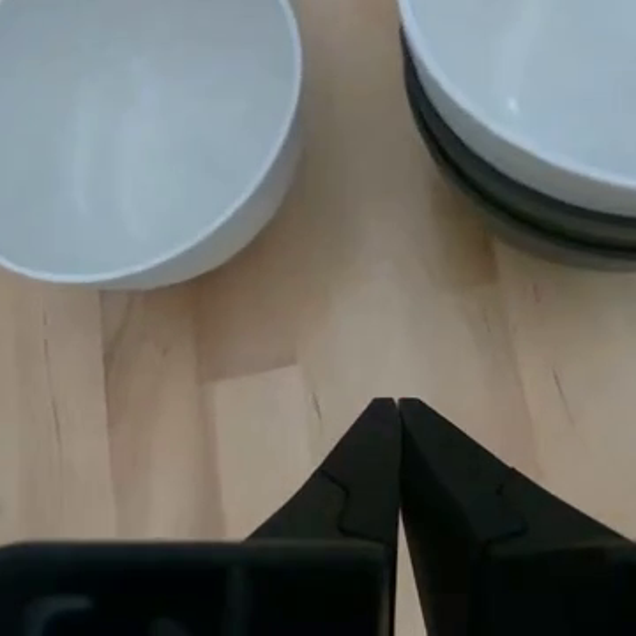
approach-axis distance from fingertips to the white bowl at column 115, row 115 = 18.8 centimetres
the white bowl at column 115, row 115 L-R distance from jaws = Left by 12.0 centimetres
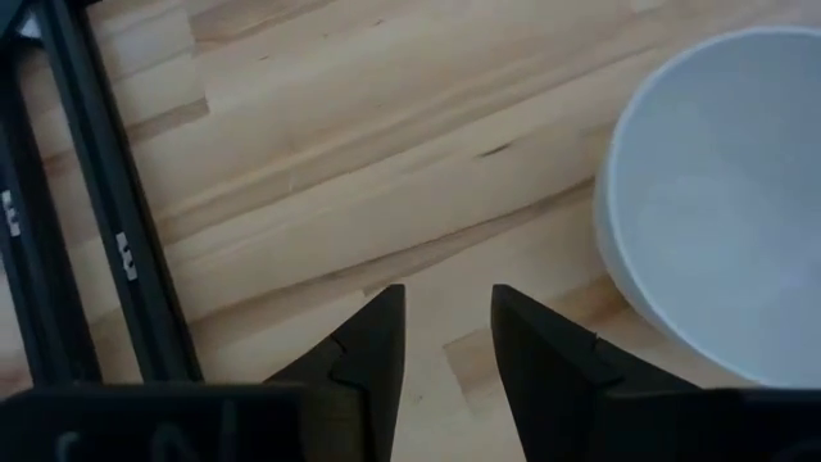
approach-axis distance from fingertips to the white bowl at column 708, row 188 = 13.1 centimetres
the white bowl L-R distance from jaws = Right by 15.5 centimetres
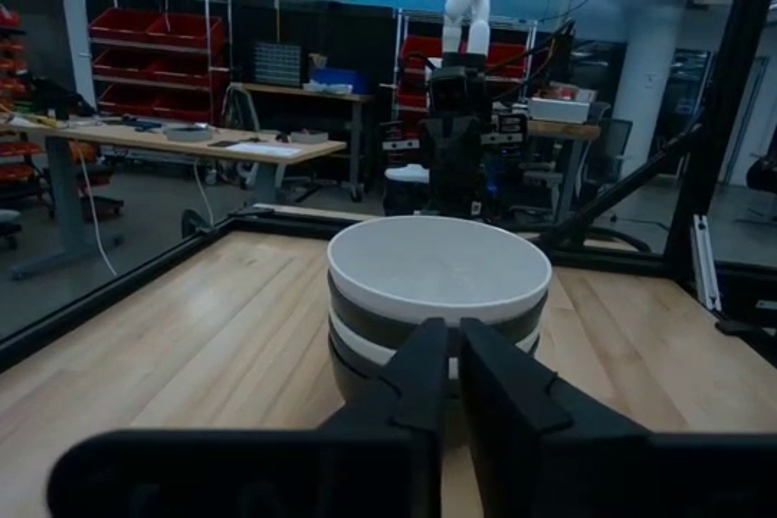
approach-axis distance from fingertips to the white top bowl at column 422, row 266 = 23.5 centimetres
the white top bowl L-R distance from jaws = Left by 0.8 centimetres
